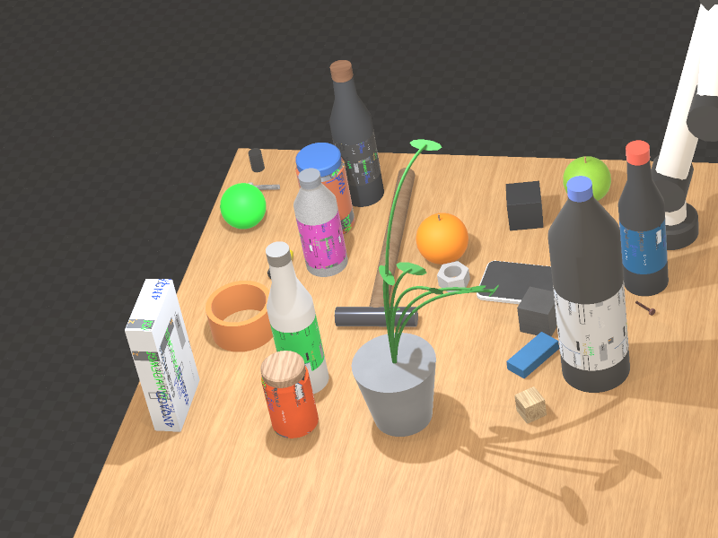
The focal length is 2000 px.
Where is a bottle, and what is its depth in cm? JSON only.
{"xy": [589, 291], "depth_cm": 243.6}
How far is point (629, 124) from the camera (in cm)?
411.5
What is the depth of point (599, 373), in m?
2.53
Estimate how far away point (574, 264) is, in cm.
241.0
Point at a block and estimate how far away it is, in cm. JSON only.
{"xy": [530, 404], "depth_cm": 251.3}
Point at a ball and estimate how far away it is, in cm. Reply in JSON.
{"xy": [242, 205], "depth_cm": 285.1}
